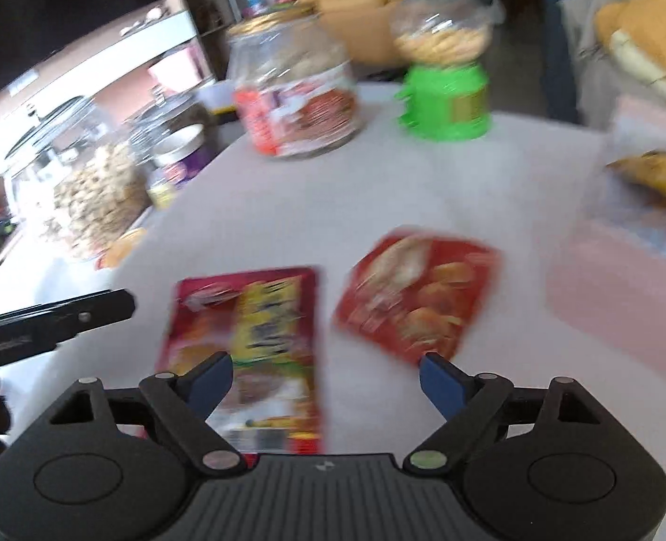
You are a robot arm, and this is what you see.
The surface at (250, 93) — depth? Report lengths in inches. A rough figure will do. Somewhere near 11 in.
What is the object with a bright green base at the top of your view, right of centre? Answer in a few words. A snack dispenser with a clear top
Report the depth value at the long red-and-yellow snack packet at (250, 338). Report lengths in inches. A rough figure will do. Roughly 8 in from the viewpoint.
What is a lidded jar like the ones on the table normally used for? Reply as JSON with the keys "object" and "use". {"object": "lidded jar", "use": "storing dry food"}
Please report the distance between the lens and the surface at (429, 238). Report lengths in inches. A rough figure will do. Somewhere near 8 in.
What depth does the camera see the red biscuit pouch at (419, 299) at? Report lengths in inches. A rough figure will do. That's 7 in.
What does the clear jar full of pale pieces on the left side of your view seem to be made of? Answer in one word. Glass
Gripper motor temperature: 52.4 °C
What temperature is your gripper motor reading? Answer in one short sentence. My gripper motor is reading 52.4 °C.
